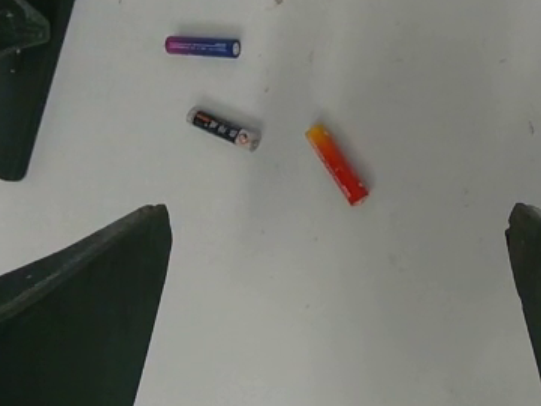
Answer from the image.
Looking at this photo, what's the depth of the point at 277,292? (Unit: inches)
12.0 inches
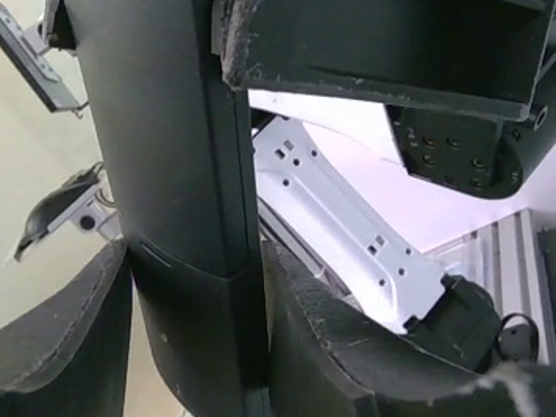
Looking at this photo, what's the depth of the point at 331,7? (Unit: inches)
4.1 inches
